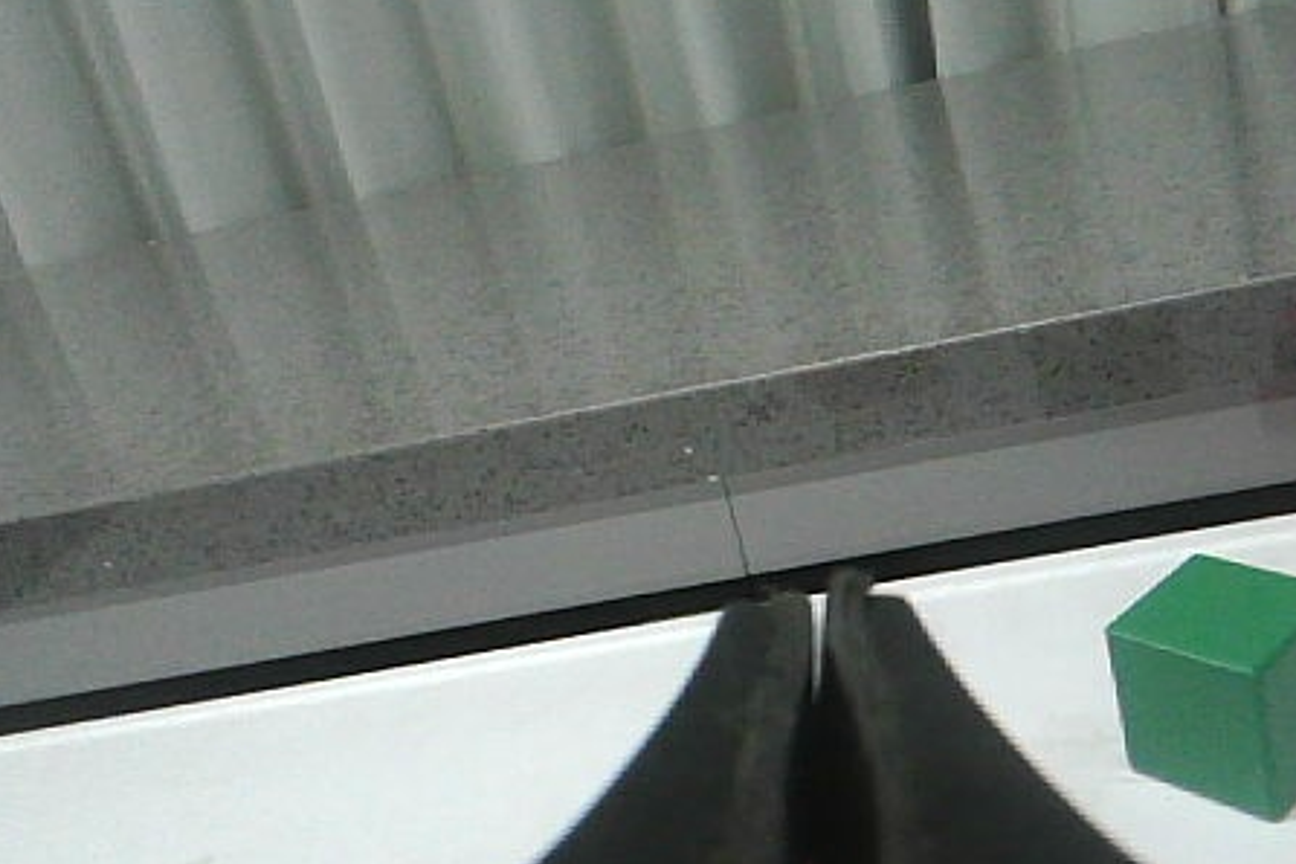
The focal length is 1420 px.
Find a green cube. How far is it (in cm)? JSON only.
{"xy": [1233, 665], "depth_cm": 38.6}
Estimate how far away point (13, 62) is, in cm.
117.4
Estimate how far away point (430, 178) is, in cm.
121.5
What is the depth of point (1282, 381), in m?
0.533
